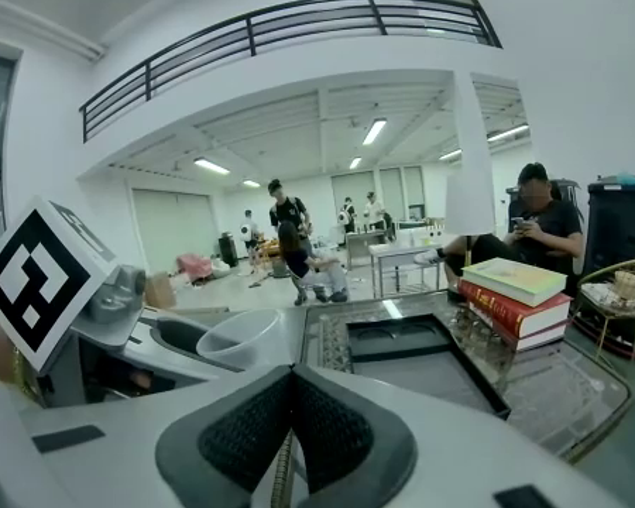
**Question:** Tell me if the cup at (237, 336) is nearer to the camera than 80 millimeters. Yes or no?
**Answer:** No.

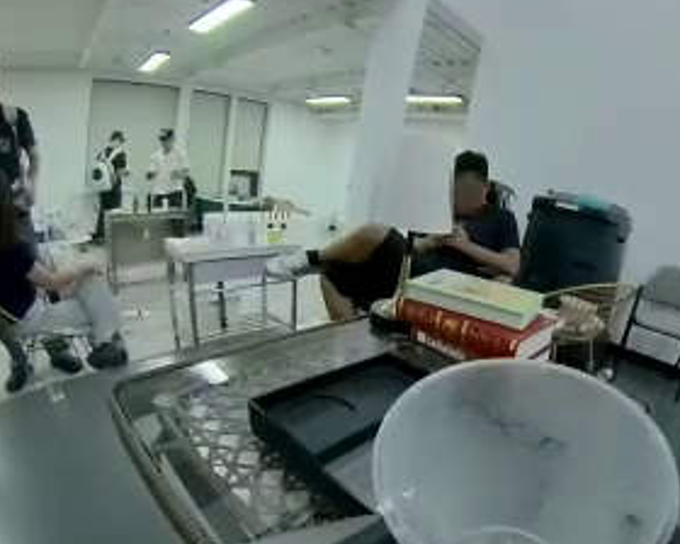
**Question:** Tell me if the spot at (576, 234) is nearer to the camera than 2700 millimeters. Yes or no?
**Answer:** Yes.

